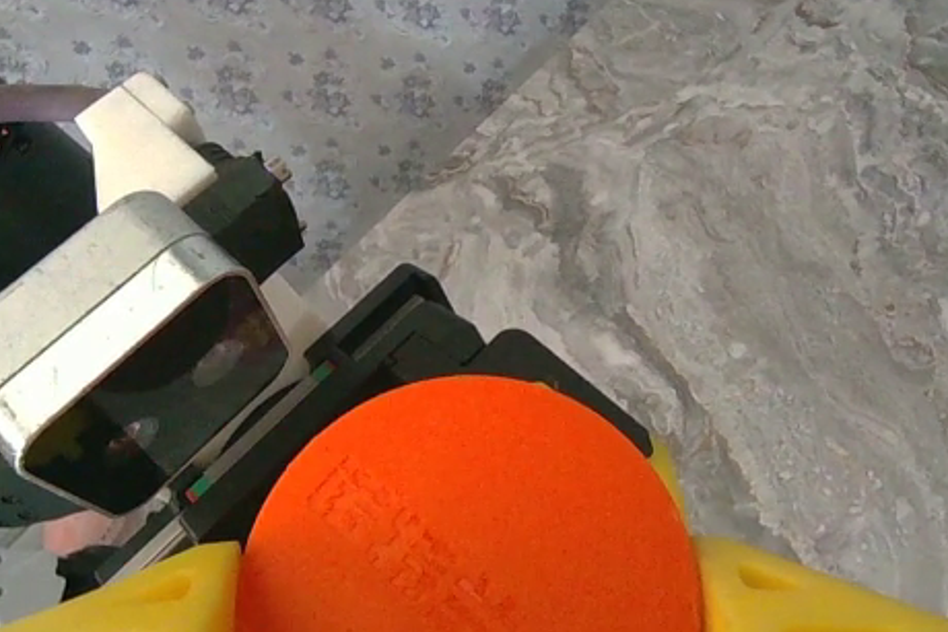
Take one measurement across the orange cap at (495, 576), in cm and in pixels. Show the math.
True size ≈ 4.7 cm
Opposite edges: (242, 576), (697, 576)
Size in the image = 697 − 242 = 455 px
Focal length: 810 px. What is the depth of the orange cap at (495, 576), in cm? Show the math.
Depth = focal length × true size / size in the image = 810 × 4.7 / 455 = 8.4 cm
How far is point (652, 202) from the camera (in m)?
0.580
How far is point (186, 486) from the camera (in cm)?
16.7
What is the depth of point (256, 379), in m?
0.145
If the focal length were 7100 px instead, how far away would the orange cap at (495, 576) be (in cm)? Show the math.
Depth = focal length × true size / size in the image = 7100 × 4.7 / 455 = 73.3 cm
